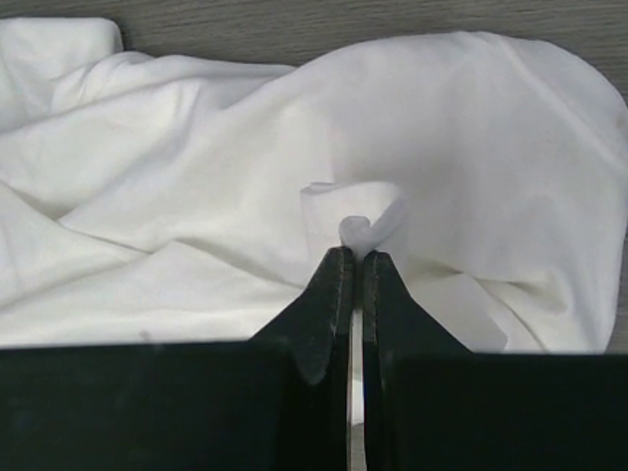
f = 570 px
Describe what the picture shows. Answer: A dark two-fingered gripper pinches a crumpled piece of white fabric that is spread over a grey, wood-grained surface.
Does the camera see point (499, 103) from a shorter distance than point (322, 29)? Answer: yes
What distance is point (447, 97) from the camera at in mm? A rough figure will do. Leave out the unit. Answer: 241
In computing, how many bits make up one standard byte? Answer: One standard byte is made up of eight bits.
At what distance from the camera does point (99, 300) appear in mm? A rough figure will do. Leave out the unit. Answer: 344
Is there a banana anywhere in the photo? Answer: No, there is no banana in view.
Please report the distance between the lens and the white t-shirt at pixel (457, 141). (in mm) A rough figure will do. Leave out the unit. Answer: 246
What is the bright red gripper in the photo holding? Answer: The gripper is black rather than bright red, and it is pinching some fabric.
